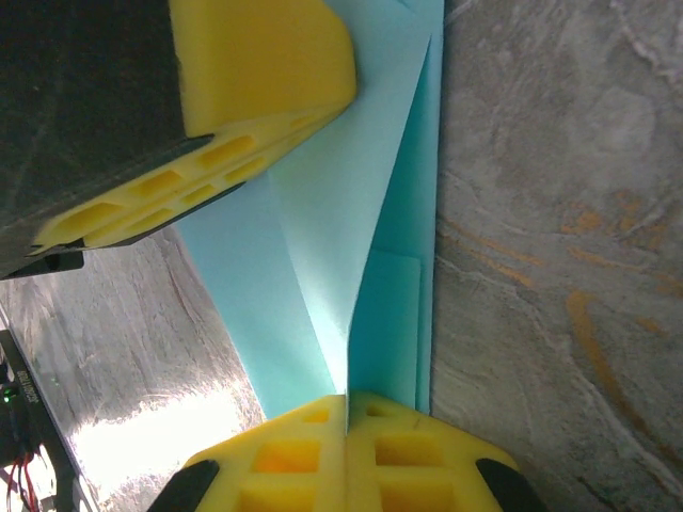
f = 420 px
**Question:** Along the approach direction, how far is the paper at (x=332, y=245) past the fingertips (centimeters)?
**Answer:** Approx. 1.9 cm

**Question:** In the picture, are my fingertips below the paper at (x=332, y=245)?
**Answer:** Yes

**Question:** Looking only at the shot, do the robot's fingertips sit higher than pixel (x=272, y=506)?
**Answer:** Yes

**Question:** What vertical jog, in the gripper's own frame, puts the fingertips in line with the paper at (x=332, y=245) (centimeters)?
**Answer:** Up: 3.3 cm

